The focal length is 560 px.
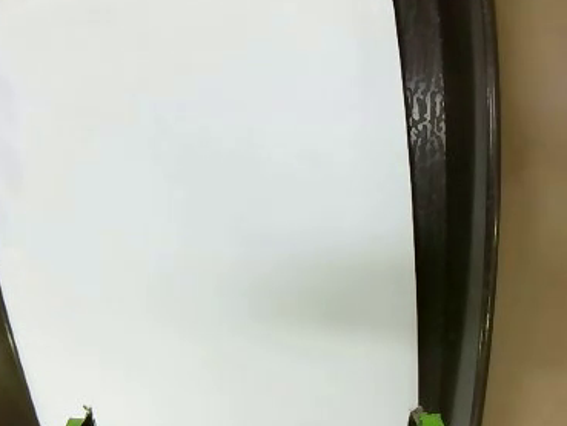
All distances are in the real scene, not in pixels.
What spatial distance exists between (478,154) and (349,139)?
4.5cm

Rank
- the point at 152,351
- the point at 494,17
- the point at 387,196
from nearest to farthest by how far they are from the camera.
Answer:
the point at 494,17, the point at 387,196, the point at 152,351

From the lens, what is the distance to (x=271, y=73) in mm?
187

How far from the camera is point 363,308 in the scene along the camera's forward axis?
19.8cm

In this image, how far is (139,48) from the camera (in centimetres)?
20.7

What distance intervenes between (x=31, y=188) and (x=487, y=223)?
211mm

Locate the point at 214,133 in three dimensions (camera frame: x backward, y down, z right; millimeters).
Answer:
(-204, -30, -25)

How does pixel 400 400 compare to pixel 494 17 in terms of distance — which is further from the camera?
pixel 400 400

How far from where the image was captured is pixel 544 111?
15.8 centimetres

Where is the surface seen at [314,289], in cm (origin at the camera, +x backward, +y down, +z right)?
(-20.4, 2.8, 1.2)

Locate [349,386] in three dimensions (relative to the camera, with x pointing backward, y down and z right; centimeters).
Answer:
(-20.9, 6.8, 2.6)

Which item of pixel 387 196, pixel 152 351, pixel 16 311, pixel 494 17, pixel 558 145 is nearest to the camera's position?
pixel 494 17

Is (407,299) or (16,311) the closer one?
(407,299)

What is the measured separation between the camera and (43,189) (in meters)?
0.252

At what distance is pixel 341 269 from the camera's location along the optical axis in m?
0.197

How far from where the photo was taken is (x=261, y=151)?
19.7cm

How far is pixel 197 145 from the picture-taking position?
20.8 centimetres

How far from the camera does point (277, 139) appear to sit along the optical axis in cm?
19.4

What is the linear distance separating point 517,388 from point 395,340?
0.050 meters

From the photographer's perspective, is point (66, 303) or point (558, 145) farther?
point (66, 303)

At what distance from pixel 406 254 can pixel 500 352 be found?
50 millimetres

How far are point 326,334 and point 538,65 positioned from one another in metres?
0.123

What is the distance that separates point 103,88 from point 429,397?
0.179 metres
